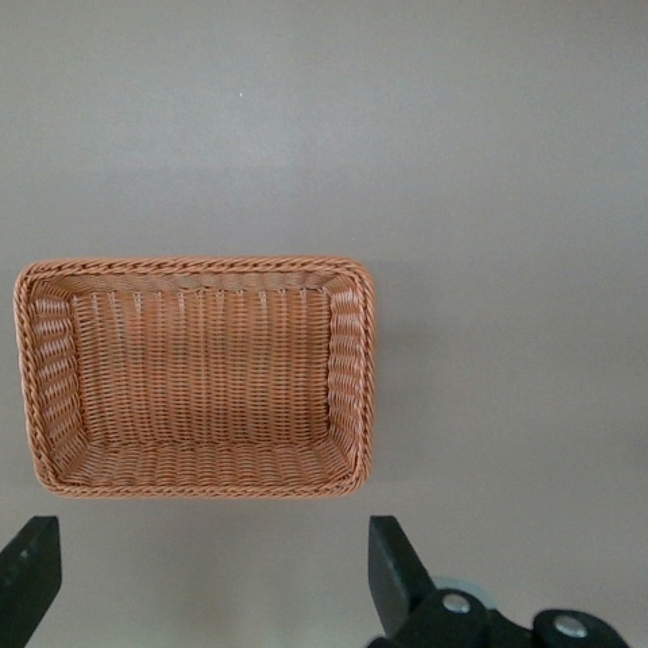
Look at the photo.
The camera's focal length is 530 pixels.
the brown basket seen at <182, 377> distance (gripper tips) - 40.1 centimetres
